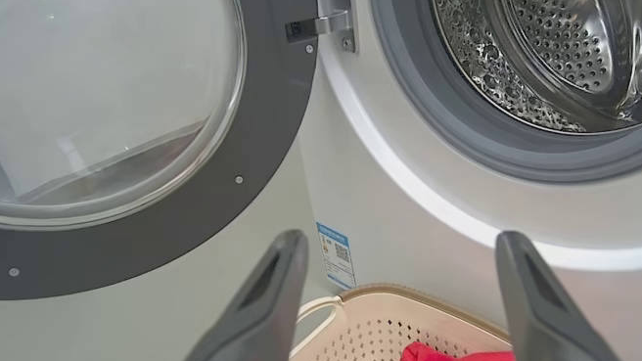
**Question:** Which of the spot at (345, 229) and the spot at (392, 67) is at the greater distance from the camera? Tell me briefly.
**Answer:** It's the spot at (345, 229).

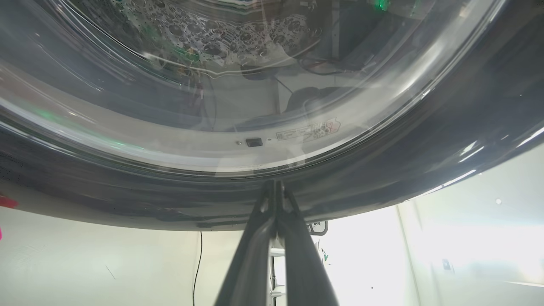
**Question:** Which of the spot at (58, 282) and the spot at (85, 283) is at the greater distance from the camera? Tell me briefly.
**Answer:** It's the spot at (85, 283).

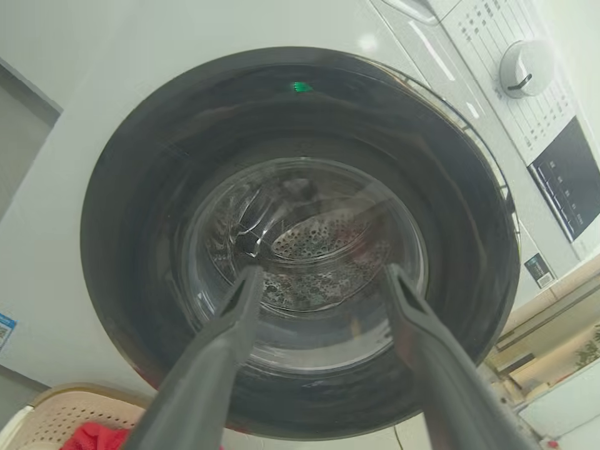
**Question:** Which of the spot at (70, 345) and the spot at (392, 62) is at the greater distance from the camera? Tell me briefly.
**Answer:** It's the spot at (70, 345).

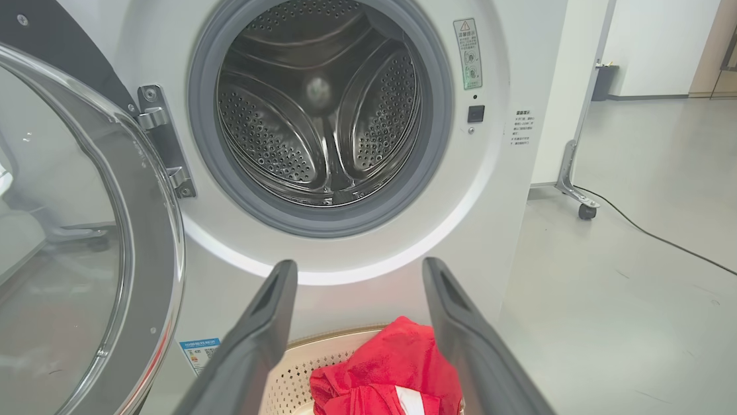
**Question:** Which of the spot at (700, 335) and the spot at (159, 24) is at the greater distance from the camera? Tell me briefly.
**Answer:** It's the spot at (700, 335).

